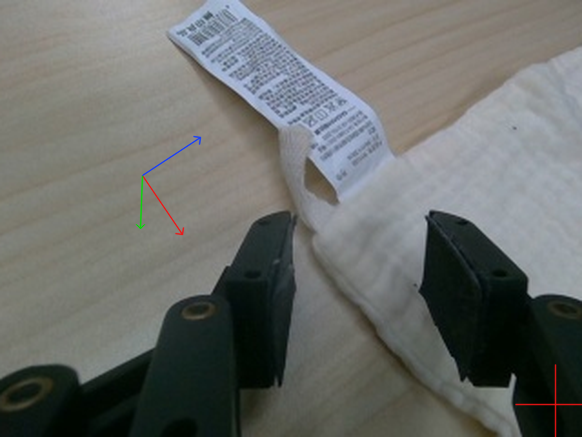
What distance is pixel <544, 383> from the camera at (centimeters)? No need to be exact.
6 cm.
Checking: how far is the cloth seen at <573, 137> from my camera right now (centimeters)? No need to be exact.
16 cm.
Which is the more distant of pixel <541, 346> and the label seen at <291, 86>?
The label seen at <291, 86>.
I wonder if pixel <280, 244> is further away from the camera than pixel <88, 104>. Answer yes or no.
No.
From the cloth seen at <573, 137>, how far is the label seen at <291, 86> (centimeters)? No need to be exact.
12 cm.
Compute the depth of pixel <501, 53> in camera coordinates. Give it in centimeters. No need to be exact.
18 cm.
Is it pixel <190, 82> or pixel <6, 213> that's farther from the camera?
Pixel <190, 82>.
